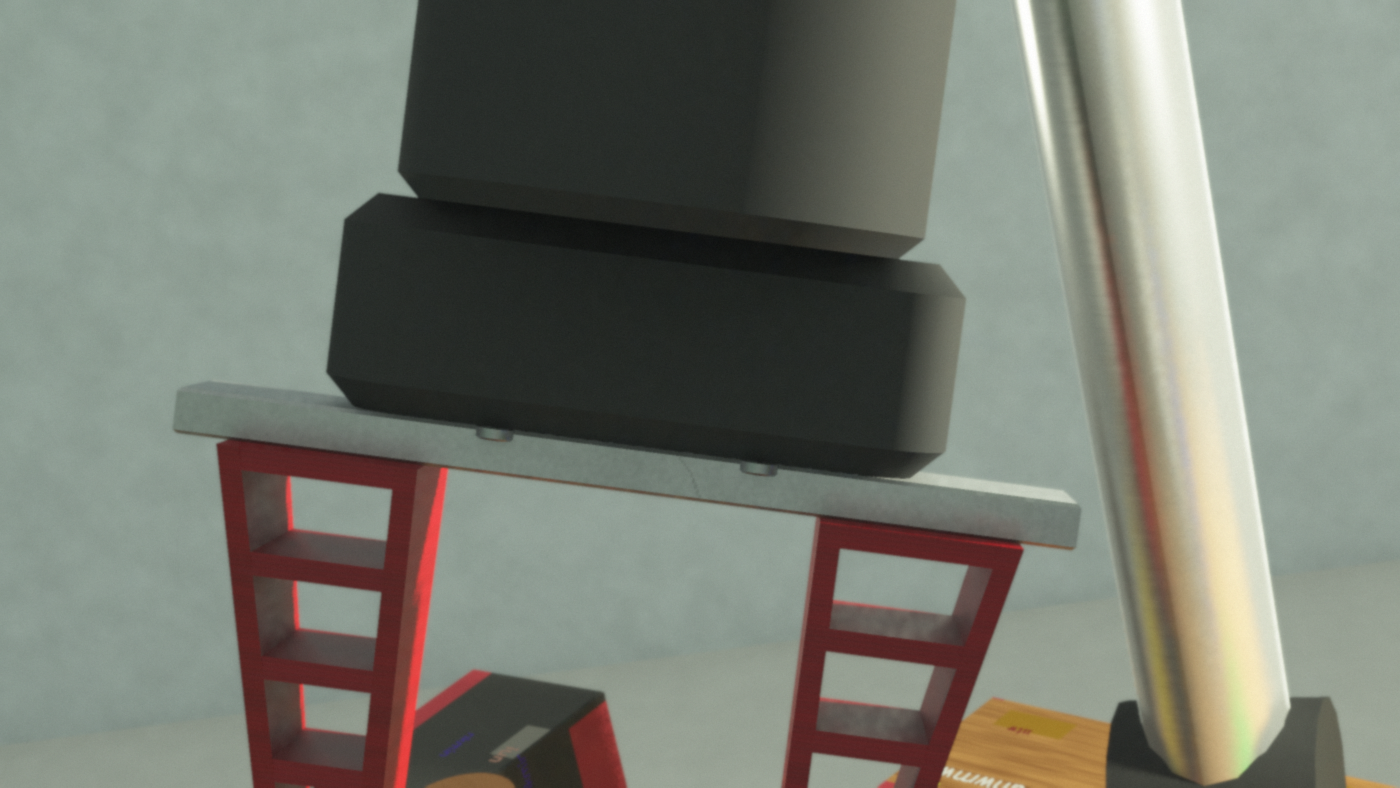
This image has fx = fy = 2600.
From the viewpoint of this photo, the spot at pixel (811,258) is 32.9 centimeters away.
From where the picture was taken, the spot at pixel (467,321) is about 32.9 centimeters away.
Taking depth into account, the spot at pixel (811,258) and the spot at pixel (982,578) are 4.6 centimeters apart.
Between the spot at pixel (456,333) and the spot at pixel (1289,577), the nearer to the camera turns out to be the spot at pixel (456,333).
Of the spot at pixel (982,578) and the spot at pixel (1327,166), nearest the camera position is the spot at pixel (982,578).
